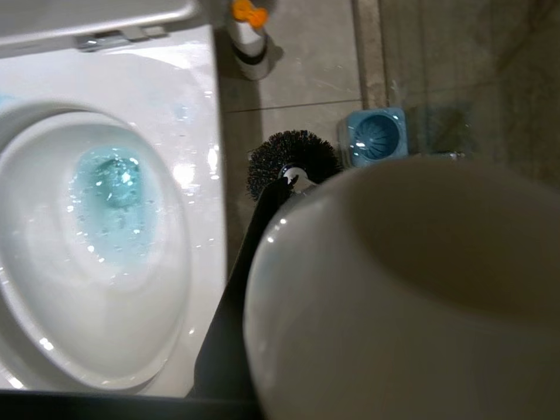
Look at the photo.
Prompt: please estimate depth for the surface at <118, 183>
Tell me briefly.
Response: The distance from the camera to the surface at <118, 183> is 61.9 cm.

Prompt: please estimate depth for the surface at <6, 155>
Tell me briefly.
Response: The distance from the camera to the surface at <6, 155> is 48.3 cm.

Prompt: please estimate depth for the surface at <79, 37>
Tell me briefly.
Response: The distance from the camera to the surface at <79, 37> is 38.1 cm.

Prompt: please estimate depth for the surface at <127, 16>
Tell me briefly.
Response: The distance from the camera to the surface at <127, 16> is 35.7 cm.

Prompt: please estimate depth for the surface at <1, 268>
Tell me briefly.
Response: The distance from the camera to the surface at <1, 268> is 49.7 cm.

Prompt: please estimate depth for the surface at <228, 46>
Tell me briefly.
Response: The distance from the camera to the surface at <228, 46> is 79.7 cm.

